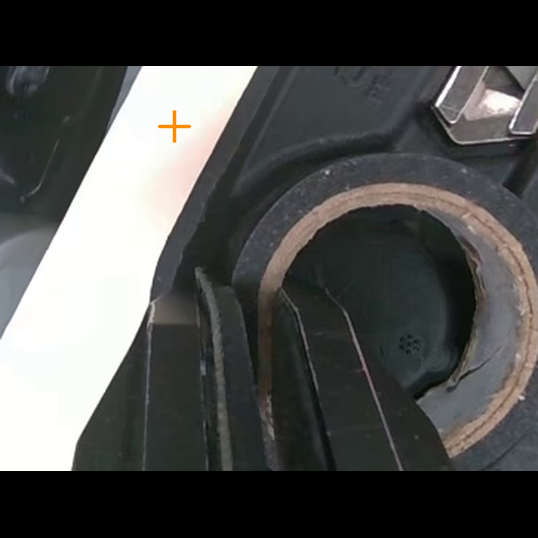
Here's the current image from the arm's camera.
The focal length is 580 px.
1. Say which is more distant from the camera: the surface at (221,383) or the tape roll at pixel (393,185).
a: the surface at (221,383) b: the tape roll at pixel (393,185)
b: the tape roll at pixel (393,185)
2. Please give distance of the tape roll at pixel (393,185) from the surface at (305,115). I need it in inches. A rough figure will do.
1 inch.
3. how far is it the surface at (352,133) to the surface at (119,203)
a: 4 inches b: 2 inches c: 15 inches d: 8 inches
b: 2 inches
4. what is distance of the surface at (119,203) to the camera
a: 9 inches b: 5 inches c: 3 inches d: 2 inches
b: 5 inches
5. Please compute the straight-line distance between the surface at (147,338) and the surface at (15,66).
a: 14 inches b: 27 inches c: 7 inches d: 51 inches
c: 7 inches
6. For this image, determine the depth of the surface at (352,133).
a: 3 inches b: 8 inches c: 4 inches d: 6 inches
c: 4 inches
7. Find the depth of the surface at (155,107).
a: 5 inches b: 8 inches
a: 5 inches
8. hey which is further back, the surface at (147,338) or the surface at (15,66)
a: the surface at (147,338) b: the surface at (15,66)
b: the surface at (15,66)
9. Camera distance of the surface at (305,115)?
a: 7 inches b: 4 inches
b: 4 inches
